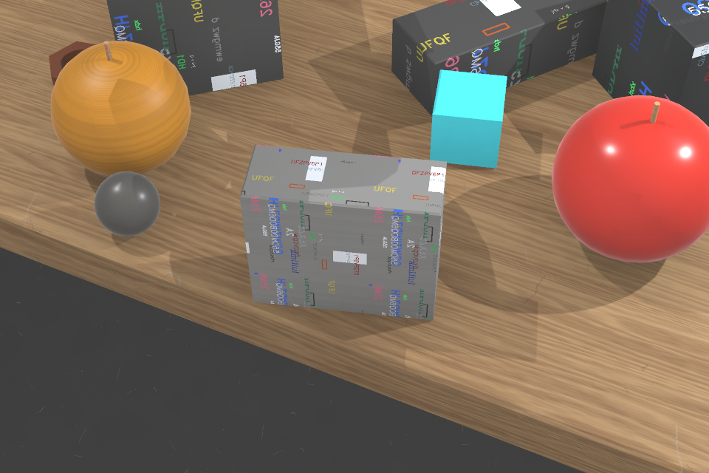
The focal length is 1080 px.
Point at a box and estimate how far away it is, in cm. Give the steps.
Position in the image: (343, 230)
Edges: (243, 223), (440, 240)
Apparent span = sqrt((440 - 243)^2 + (240 - 223)^2) = 198 px
True span ≈ 8.4 cm
Depth = focal length * true span / apparent span = 1080 * 8.4 / 198 = 45.8 cm
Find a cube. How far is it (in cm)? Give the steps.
Position in the image: (467, 118)
Edges: (462, 164), (472, 73)
Apparent span = sqrt((472 - 462)^2 + (164 - 73)^2) = 92 px
True span ≈ 4.7 cm
Depth = focal length * true span / apparent span = 1080 * 4.7 / 92 = 55.2 cm
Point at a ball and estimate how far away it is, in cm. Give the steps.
Position in the image: (127, 203)
Edges: (94, 203), (159, 203)
Apparent span = 159 - 94 = 65 px
True span ≈ 3.0 cm
Depth = focal length * true span / apparent span = 1080 * 3.0 / 65 = 49.8 cm
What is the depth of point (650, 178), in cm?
46.1
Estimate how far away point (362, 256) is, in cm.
46.3
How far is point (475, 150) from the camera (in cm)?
54.7
